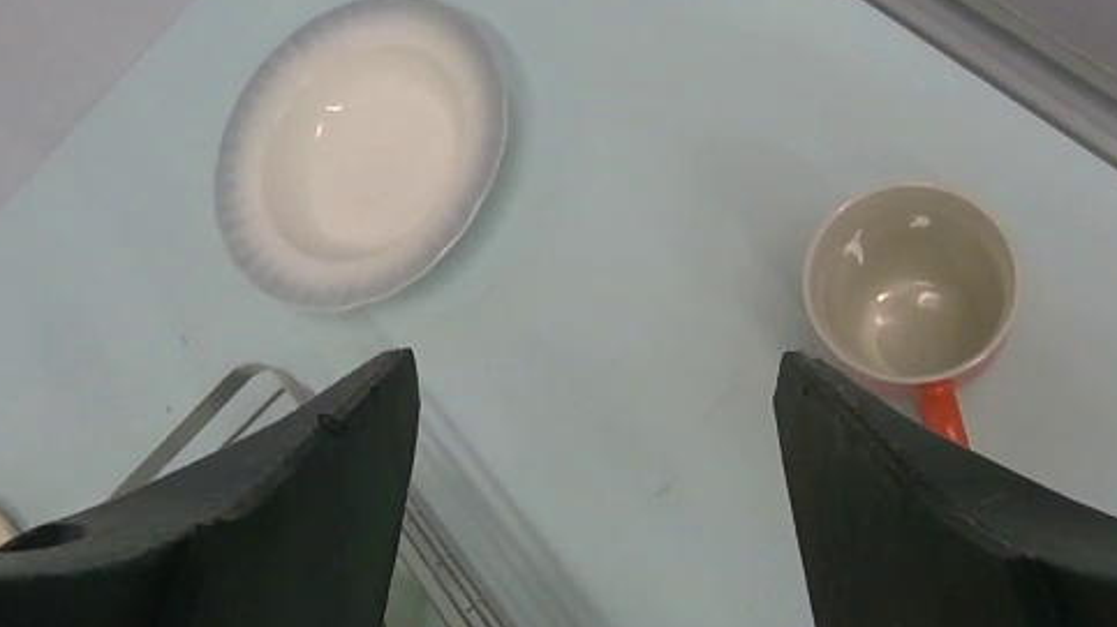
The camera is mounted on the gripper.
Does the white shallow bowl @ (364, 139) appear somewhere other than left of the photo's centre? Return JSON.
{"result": "no"}

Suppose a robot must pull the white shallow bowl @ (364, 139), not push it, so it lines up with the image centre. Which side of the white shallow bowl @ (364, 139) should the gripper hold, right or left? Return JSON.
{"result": "right"}

